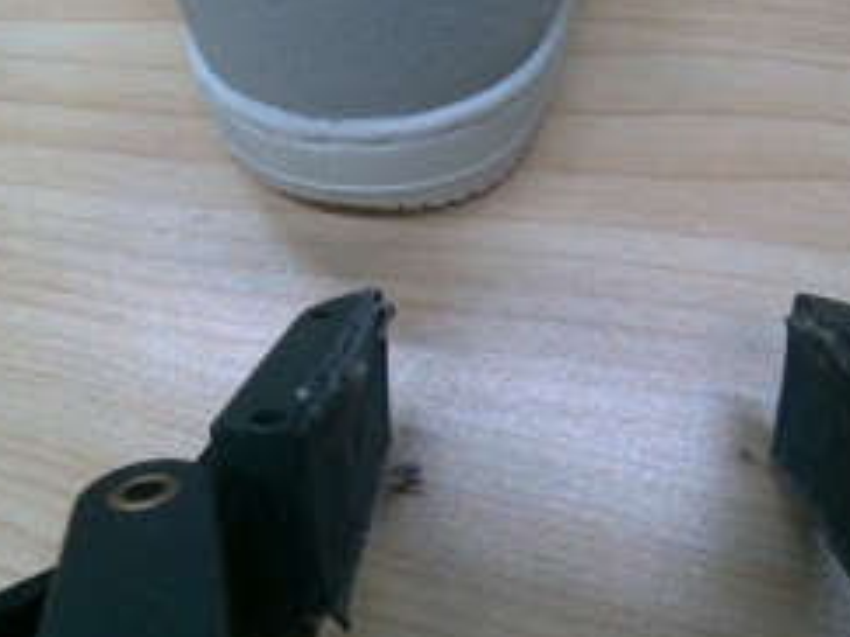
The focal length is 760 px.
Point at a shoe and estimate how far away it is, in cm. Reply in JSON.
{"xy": [379, 15], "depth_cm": 9.5}
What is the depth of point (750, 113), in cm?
13.9
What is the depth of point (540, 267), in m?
0.122
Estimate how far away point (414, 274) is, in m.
0.121
